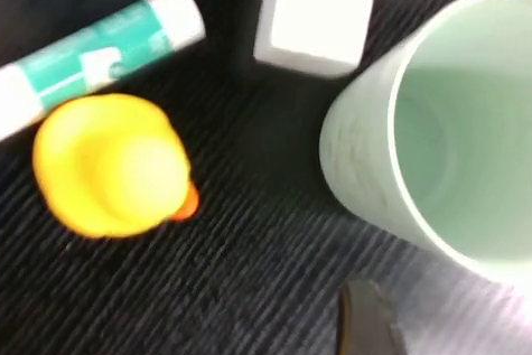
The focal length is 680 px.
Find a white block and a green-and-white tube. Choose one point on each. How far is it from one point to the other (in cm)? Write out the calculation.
White block: pixel (316, 10), depth ~ 23.0 cm
Green-and-white tube: pixel (82, 65), depth ~ 22.6 cm
Offset in the image plane ~ 8.0 cm
Depth offset = 23.0 - 22.6 = 0.4 cm
Straight-line distance = sqrt(offset in the image plane**2 + depth offset**2) = sqrt(8.0**2 + 0.4**2) = 8.0 cm
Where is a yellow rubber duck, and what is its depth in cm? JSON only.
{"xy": [109, 166], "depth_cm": 20.4}
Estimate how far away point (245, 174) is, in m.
0.252
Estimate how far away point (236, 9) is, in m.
0.257
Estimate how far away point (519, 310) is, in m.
0.266
